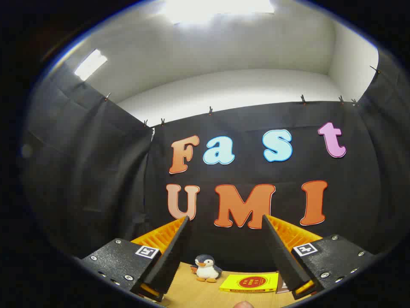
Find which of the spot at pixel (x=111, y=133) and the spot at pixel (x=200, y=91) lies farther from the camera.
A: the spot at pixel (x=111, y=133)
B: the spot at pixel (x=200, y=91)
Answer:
B
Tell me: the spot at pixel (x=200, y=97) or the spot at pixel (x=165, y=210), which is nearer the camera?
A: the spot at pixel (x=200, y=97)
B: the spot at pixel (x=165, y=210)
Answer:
B
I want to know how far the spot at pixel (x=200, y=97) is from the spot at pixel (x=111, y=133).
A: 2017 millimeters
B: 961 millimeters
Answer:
B
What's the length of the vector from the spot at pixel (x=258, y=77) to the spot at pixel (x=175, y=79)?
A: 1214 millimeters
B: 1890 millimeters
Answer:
A
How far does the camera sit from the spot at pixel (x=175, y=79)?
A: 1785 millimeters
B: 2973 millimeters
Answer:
A
